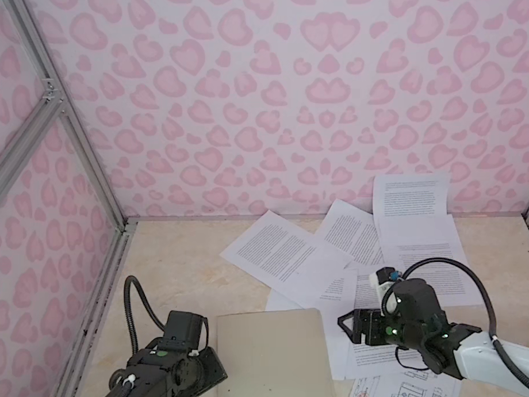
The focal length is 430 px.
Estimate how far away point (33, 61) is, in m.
0.88
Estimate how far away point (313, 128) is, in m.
1.06
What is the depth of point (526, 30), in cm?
88.5
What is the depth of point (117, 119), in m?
1.03
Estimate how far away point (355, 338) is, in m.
0.81
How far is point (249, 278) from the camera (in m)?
1.10
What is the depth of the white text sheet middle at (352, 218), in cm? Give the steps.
Actual size ~ 14.0 cm
Endpoints: (327, 212), (376, 223)
Size in the image = sqrt((376 - 327)**2 + (223 - 212)**2) = 50 px
Distance from the camera = focal length * actual size / size in the image = 430 * 14.0 / 50 = 120.4 cm
